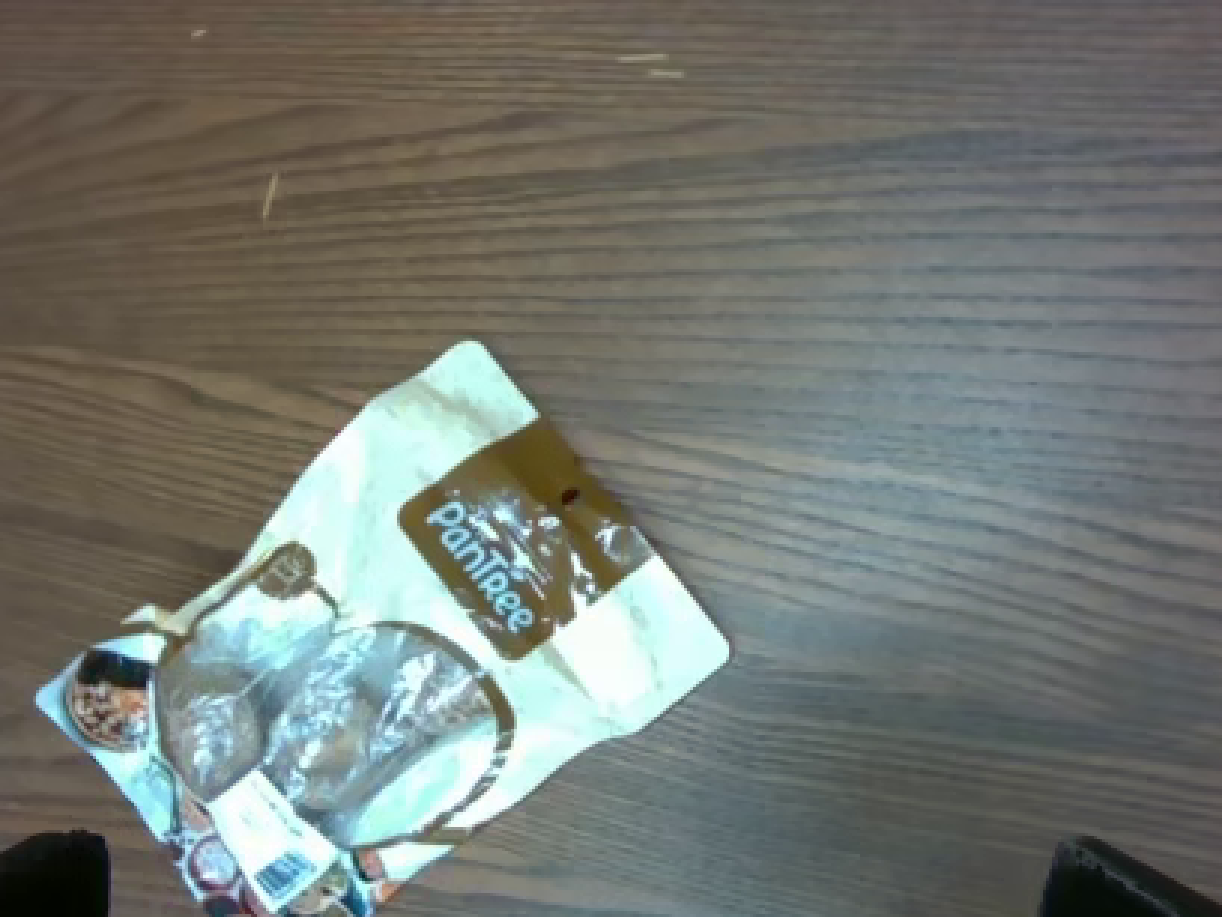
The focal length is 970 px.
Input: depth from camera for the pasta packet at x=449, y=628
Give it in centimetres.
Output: 34.7 cm
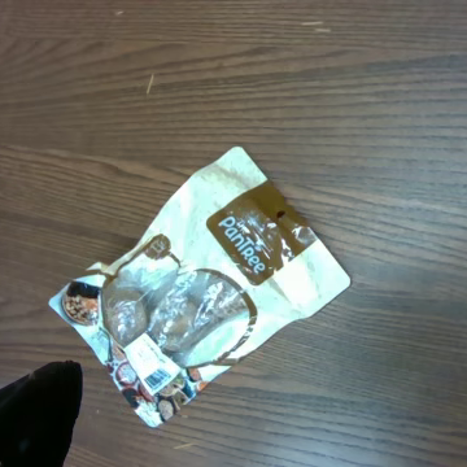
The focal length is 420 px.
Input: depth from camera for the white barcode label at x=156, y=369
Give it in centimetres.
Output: 36.8 cm
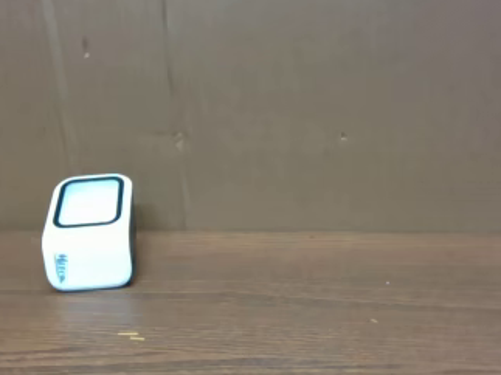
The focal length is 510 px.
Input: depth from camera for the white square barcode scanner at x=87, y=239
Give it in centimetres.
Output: 51.4 cm
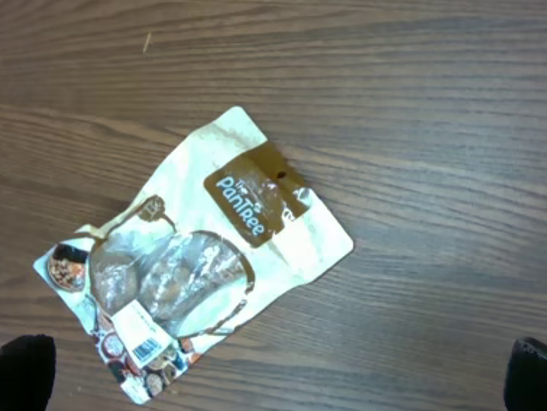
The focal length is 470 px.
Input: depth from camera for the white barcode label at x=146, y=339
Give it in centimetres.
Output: 38.4 cm
